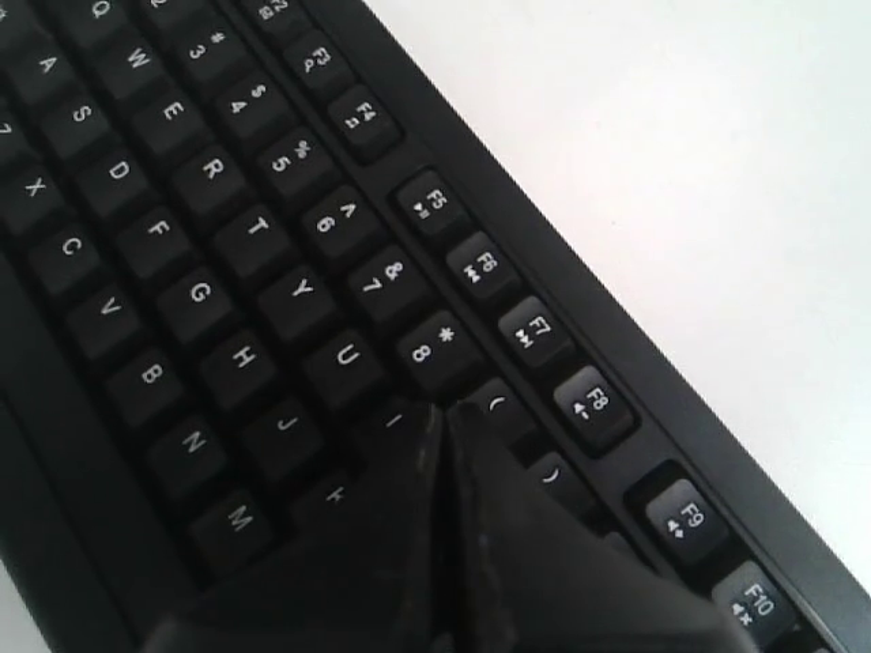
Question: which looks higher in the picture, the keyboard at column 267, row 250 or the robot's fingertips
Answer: The keyboard at column 267, row 250.

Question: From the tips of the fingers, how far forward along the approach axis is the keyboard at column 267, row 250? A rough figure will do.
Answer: 48 millimetres.

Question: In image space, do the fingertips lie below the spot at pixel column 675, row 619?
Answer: No.

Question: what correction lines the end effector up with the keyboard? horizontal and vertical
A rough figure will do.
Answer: Left: 39 millimetres, up: 30 millimetres.

